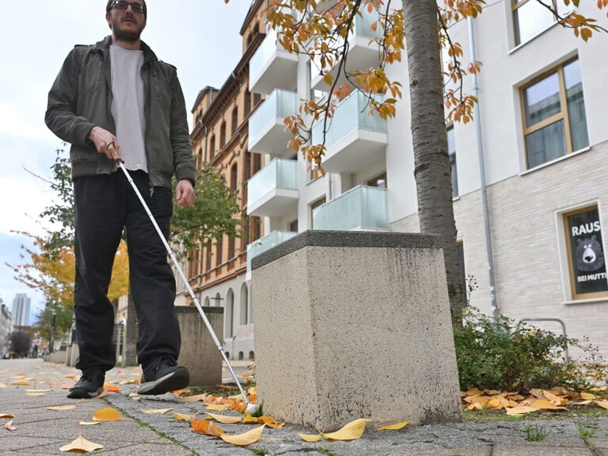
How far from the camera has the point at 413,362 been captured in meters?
2.38

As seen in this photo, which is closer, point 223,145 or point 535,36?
point 535,36

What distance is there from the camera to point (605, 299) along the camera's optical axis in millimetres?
9836

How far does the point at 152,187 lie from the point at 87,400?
1.44m

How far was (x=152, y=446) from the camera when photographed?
77.8 inches

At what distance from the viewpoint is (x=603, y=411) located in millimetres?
3043

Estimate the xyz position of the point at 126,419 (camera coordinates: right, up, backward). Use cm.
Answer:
(-84, -91, -272)

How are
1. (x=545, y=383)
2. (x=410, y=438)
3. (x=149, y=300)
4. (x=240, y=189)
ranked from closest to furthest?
1. (x=410, y=438)
2. (x=149, y=300)
3. (x=545, y=383)
4. (x=240, y=189)

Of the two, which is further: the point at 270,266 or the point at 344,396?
the point at 270,266

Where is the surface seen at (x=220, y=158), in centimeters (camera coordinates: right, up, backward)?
(-469, 387, -3196)

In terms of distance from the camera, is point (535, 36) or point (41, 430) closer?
point (41, 430)

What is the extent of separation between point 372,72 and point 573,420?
426cm

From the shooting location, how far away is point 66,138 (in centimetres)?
337

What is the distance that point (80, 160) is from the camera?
3.41m

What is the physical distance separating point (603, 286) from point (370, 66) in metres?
10.4

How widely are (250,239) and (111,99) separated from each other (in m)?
22.4

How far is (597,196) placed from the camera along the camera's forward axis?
10214 millimetres

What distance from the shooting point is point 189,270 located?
3627 cm

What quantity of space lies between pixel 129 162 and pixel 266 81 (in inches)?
826

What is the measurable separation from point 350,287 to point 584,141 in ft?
33.1

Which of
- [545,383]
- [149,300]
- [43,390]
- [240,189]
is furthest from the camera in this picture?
[240,189]

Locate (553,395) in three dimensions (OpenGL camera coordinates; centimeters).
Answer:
(153, -103, -348)

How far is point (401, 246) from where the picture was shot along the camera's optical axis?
2466mm
